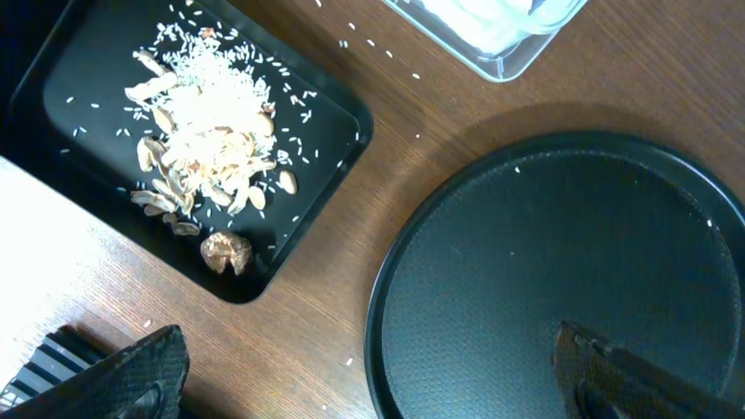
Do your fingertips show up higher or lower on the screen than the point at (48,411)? The fingertips are higher in the picture.
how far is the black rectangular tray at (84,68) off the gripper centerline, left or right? 23.6 cm left, roughly.
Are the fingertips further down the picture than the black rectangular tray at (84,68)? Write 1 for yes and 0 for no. 1.
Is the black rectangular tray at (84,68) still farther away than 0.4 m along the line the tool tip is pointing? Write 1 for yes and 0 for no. 0
